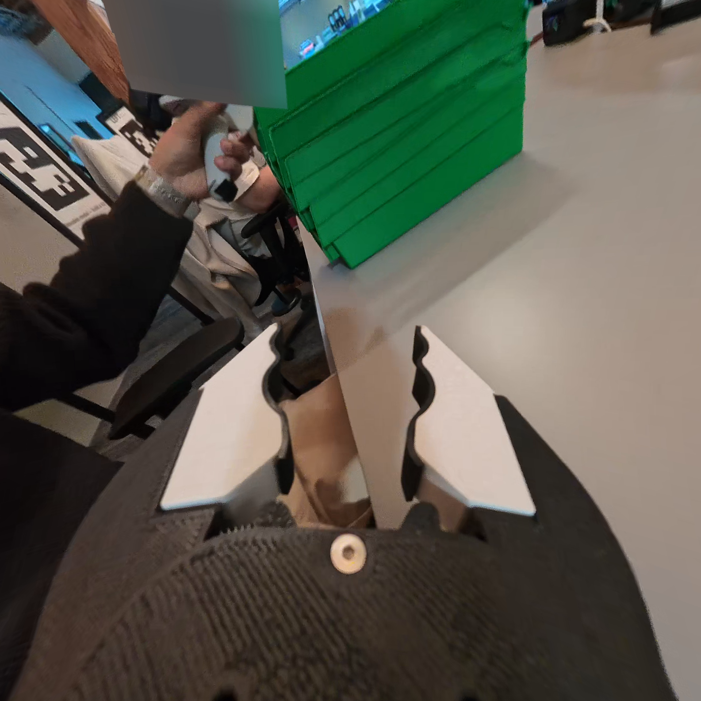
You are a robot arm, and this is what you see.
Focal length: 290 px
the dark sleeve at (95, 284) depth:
36.4 centimeters
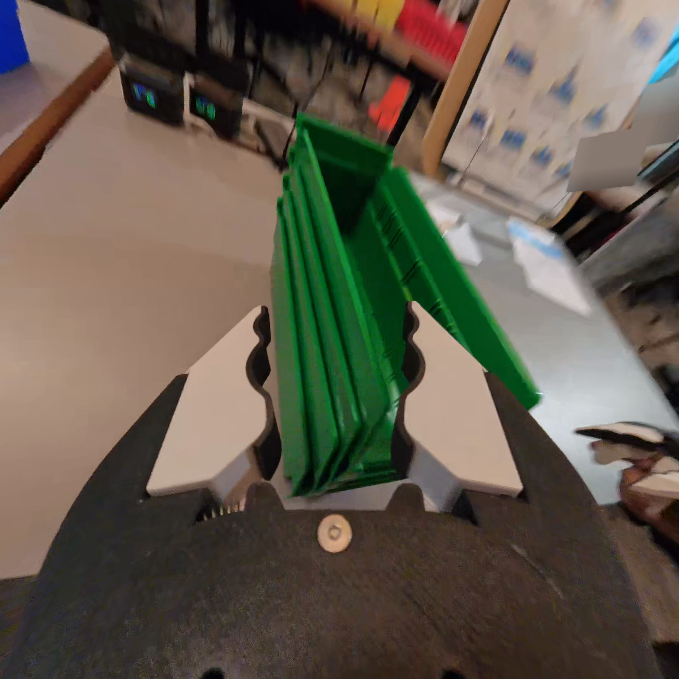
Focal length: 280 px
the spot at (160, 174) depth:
39.9 centimeters
